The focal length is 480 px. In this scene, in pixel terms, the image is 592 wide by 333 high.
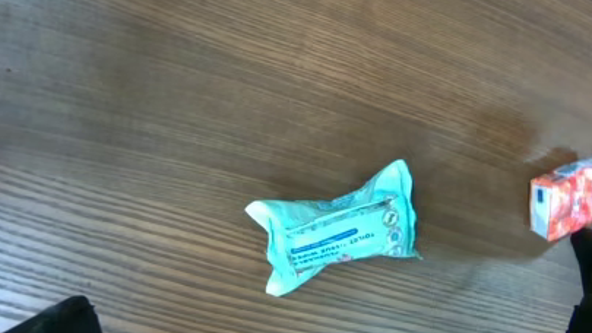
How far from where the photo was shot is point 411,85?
37.4 cm

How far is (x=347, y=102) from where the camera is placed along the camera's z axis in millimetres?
367

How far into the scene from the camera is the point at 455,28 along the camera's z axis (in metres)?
0.37

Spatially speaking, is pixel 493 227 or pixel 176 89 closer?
pixel 176 89

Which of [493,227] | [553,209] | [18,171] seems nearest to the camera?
[18,171]

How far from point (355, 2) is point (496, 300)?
28.9 centimetres

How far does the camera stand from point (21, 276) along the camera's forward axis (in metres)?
0.34

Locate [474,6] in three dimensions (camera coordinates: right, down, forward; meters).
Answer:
(0.147, -0.132, 0.375)

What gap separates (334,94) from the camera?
1.196 ft

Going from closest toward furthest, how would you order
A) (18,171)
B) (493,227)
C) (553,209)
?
(18,171), (553,209), (493,227)

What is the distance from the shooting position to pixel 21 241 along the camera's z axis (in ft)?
1.12

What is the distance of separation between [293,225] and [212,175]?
0.07 meters

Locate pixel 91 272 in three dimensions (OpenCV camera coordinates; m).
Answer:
(-0.145, 0.075, 0.353)

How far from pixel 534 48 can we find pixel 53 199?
39.5 centimetres

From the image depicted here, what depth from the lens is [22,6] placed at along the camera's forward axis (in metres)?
0.32

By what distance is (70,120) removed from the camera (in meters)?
0.34

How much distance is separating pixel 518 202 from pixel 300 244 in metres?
0.21

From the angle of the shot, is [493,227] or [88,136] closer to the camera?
[88,136]

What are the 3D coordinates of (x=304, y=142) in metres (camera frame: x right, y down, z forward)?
(0.007, -0.019, 0.366)

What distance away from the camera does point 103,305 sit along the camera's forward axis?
35.8cm

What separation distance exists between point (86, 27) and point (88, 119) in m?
0.06

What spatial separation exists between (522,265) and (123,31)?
382 millimetres

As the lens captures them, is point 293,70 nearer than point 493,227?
Yes
